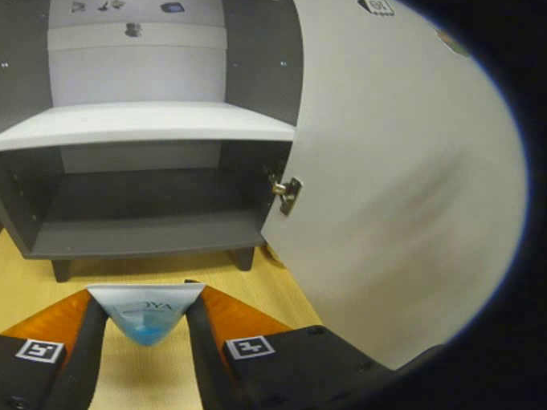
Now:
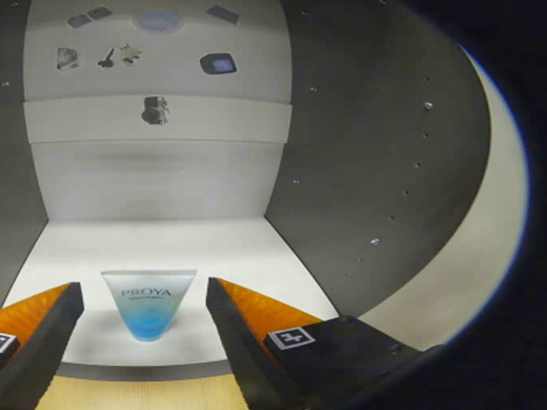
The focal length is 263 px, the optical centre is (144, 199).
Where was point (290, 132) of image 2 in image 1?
[227, 42]
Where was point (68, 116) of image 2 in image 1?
[77, 36]
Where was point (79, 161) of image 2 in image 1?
[83, 64]
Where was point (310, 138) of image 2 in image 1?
[236, 38]
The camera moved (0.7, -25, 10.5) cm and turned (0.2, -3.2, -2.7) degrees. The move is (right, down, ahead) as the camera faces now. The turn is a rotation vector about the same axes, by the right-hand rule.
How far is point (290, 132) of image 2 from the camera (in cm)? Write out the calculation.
Same point in image 1: (227, 42)
Lens distortion: too large to triangulate
Estimated depth ≈ 31.2 cm
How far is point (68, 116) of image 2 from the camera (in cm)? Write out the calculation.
Same point in image 1: (77, 36)
Lens distortion: too large to triangulate
Estimated depth ≈ 31.0 cm
